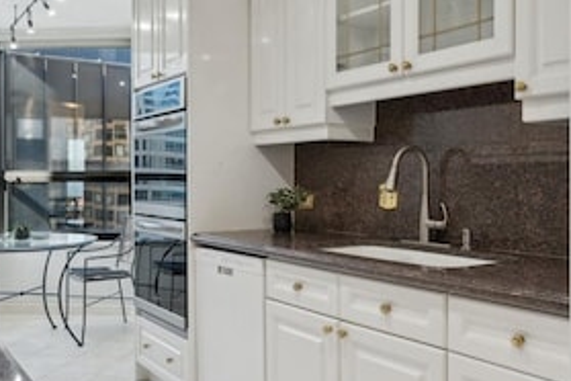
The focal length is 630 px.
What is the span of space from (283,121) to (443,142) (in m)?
0.75

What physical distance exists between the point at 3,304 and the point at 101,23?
251 centimetres

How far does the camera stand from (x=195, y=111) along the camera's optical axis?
3026mm

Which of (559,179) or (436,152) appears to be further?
(436,152)

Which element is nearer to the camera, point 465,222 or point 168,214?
point 465,222

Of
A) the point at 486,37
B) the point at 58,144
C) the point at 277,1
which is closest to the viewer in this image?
the point at 486,37

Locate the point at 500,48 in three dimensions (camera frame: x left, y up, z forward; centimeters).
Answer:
(-66, 44, 199)

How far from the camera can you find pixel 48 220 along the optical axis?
5.54 metres

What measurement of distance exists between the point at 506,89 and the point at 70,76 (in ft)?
14.2

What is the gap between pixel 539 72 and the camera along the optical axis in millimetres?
1873

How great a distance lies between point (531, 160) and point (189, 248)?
5.26 feet

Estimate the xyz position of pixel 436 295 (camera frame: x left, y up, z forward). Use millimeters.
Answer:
(-421, -294, 1783)

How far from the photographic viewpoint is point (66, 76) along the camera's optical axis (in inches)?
220

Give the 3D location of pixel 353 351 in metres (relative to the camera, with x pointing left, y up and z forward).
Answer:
(-0.22, -0.53, 2.09)

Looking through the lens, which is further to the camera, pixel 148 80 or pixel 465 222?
pixel 148 80

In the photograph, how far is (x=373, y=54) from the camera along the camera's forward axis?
2.50 meters

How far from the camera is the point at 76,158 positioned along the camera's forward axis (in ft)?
18.4

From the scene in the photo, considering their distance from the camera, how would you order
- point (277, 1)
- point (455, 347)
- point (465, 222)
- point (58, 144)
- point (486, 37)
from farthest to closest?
point (58, 144), point (277, 1), point (465, 222), point (486, 37), point (455, 347)

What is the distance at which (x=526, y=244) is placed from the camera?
225 cm

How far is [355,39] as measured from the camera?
8.51 feet

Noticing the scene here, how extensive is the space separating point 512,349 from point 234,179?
184 cm

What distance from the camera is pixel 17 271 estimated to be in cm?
532

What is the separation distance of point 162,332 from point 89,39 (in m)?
3.13
